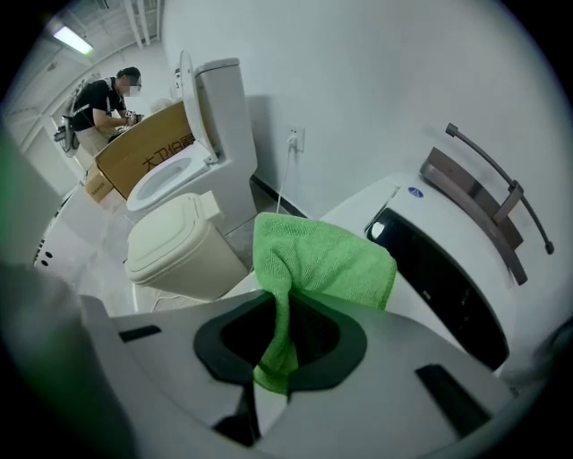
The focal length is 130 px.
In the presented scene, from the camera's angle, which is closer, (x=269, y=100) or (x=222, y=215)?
(x=222, y=215)

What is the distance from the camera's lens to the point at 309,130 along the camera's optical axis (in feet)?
1.170

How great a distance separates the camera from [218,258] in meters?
0.343

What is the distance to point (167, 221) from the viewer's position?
0.277 meters

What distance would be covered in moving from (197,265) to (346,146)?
1.566 ft

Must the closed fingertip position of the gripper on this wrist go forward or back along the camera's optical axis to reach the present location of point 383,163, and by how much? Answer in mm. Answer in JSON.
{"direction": "forward", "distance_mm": 144}

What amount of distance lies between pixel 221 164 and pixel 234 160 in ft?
0.164

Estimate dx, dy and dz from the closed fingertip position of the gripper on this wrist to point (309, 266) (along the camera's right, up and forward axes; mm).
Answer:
(26, 20, 2)

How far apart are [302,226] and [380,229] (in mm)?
82

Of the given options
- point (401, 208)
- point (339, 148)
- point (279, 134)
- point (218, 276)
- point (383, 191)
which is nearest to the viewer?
point (401, 208)

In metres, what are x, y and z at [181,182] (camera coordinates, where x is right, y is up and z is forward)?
(-0.361, 0.152, 0.385)

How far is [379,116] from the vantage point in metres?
0.195

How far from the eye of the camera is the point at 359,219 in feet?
0.453

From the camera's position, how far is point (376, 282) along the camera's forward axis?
0.325 feet

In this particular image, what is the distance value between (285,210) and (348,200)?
661 millimetres

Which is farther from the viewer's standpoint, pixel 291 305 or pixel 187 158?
pixel 187 158

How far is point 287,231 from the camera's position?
0.377 feet

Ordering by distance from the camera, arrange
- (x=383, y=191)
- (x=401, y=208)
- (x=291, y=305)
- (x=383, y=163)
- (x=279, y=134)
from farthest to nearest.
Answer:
(x=279, y=134), (x=383, y=163), (x=383, y=191), (x=401, y=208), (x=291, y=305)

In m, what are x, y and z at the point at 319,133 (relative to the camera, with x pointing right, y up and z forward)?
(0.094, 0.268, 0.337)

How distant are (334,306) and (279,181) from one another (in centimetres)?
68.1

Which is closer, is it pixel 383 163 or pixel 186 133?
pixel 383 163

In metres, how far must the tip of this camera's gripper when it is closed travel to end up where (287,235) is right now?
0.047

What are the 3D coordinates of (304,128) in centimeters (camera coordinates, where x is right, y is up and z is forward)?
(5.7, 30.4, 36.3)

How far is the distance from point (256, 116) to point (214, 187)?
368mm

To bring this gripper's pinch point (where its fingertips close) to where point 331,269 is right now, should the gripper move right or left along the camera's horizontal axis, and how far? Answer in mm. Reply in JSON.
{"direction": "right", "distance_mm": 45}

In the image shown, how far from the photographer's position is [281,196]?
2.528ft

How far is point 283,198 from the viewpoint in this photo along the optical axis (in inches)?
30.03
